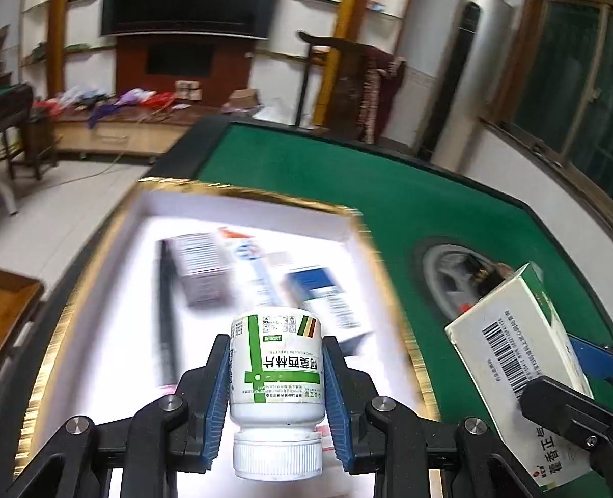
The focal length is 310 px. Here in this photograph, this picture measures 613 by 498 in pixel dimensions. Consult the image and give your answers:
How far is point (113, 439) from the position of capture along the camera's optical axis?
0.060 meters

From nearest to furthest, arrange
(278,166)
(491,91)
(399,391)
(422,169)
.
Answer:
(399,391) < (278,166) < (422,169) < (491,91)

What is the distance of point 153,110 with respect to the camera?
1855 millimetres

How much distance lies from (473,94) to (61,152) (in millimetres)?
2946

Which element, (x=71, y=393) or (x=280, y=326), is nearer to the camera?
(x=280, y=326)

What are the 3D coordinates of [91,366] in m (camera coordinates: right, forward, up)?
(-0.145, 0.166, -0.078)

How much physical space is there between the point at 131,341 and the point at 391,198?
43.8 centimetres

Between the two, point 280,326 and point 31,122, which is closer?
point 280,326

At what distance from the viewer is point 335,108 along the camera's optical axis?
3.826 ft

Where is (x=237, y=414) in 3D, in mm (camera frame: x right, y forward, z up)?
(-22, 93, -55)

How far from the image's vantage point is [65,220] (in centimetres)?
130.8

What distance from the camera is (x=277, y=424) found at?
0.090 meters

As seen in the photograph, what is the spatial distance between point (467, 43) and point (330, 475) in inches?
85.72

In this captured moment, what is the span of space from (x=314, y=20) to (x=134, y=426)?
7.752 ft

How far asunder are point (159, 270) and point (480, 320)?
9.11 inches

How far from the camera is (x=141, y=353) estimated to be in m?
0.190

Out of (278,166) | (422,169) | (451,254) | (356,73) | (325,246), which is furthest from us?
(356,73)

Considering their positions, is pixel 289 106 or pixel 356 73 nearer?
pixel 356 73

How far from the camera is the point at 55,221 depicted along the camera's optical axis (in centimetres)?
128.0

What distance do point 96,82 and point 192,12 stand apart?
99.7cm

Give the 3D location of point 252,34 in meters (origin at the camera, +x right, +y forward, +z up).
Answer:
(-0.312, 1.713, 1.435)

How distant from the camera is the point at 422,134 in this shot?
192.5 centimetres

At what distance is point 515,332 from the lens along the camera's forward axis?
111 millimetres
